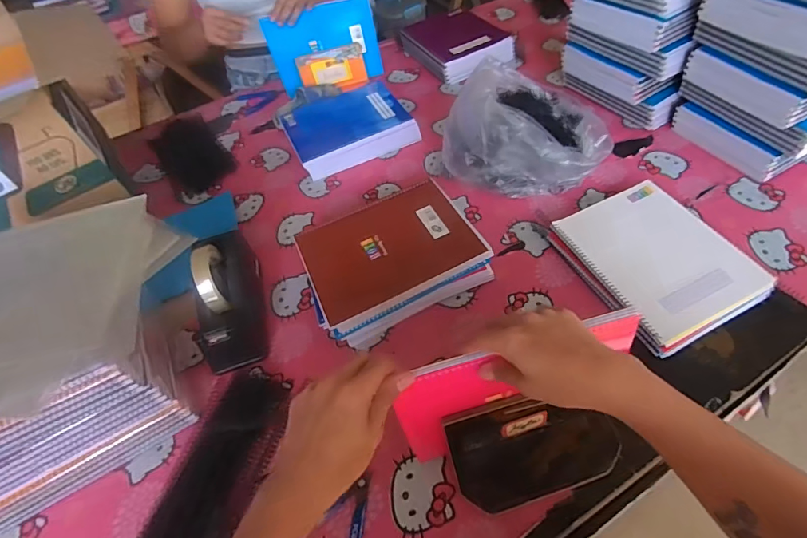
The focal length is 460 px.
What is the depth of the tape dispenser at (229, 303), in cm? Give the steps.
Opposite edges: (225, 233), (236, 370)
True span ≈ 20.8 cm
Span in pixels = sqrt((236 - 225)^2 + (370 - 233)^2) = 137 px
Depth = focal length * true span / span in pixels = 460 * 20.8 / 137 = 69.8 cm
